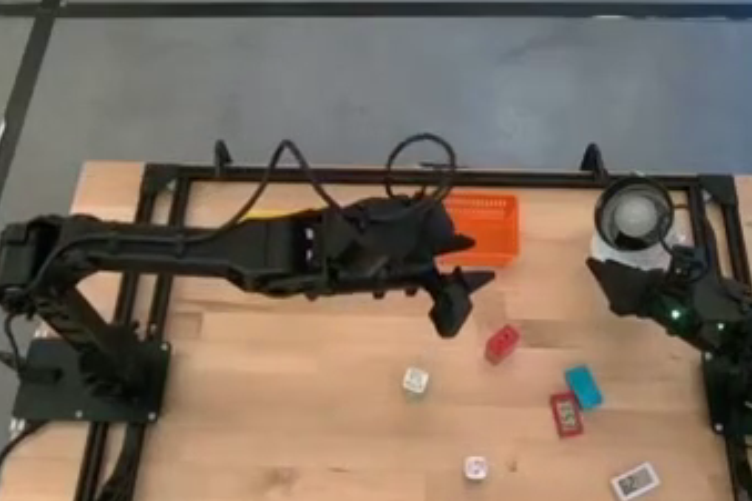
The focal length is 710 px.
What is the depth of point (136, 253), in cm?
66.0
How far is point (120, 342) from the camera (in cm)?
91.1
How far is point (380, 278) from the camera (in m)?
0.74
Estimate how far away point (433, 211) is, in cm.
72.4
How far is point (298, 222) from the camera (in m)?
0.72
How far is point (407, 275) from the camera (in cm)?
75.6
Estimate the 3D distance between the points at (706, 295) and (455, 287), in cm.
31.1
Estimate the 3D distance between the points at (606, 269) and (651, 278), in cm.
6.9
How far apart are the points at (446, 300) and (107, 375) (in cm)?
47.5
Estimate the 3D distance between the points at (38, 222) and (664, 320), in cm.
73.5
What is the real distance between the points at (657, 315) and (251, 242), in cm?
53.6
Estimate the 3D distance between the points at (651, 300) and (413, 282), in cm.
34.8
